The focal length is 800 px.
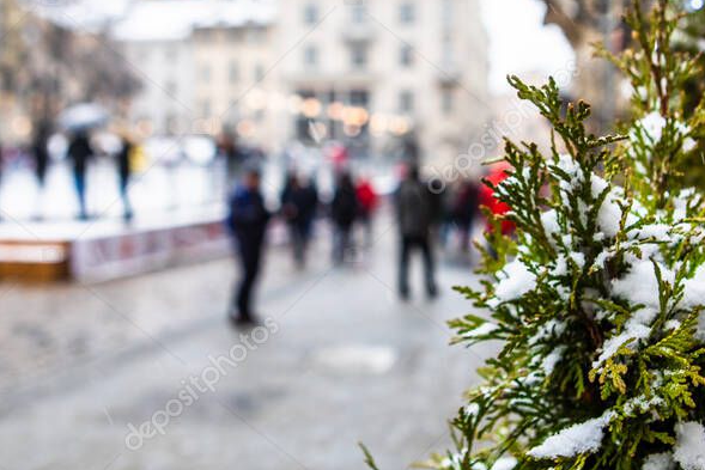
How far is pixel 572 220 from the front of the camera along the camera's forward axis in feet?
4.14

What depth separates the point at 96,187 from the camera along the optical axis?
2910 cm

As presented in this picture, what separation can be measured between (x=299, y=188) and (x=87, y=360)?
9.07 metres

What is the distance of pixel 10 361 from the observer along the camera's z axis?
27.0 feet

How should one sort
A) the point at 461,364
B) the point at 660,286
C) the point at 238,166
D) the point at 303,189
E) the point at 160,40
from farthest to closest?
the point at 160,40, the point at 238,166, the point at 303,189, the point at 461,364, the point at 660,286

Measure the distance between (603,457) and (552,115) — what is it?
0.53m

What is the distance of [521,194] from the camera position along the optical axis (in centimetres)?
126

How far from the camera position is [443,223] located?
18563mm

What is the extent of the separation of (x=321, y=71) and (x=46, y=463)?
57.3m

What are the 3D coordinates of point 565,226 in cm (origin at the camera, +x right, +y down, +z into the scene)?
(34, -1, 127)

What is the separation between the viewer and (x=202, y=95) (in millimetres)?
59816

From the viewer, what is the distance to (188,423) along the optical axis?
244 inches

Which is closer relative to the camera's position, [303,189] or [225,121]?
[303,189]

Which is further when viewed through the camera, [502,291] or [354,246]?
[354,246]

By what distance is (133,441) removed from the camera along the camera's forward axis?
5.82 meters

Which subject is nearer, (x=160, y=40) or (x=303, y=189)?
(x=303, y=189)

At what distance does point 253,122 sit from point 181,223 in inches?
1542

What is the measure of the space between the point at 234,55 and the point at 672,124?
59.4 meters

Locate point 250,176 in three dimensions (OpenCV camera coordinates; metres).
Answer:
(-1.27, -0.75, 10.32)

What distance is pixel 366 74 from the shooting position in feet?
195

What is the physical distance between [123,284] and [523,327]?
12.8 metres

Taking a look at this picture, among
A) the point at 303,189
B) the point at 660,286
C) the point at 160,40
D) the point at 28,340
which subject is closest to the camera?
the point at 660,286

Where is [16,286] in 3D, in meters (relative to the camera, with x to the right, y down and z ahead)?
(-5.01, 0.75, 12.72)
